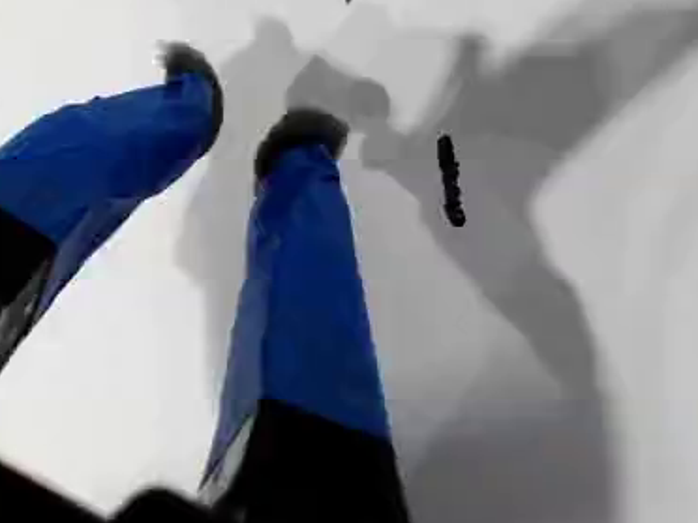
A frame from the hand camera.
<question>What is the true 3D distance from the spot at [680, 268] to the spot at [522, 355]?</question>
<answer>That's roughly 1.3 inches.</answer>
<question>From where this photo was taken, how far away is the spot at [500, 486]?</question>
<answer>Looks like 7.6 inches.</answer>
<question>How far off is the spot at [500, 486] from the spot at [488, 398]?</question>
<answer>Around 0.7 inches, point to point.</answer>
<question>Q: distance between the spot at [582, 499] and the spot at [169, 68]?</question>
<answer>Around 4.8 inches, point to point.</answer>
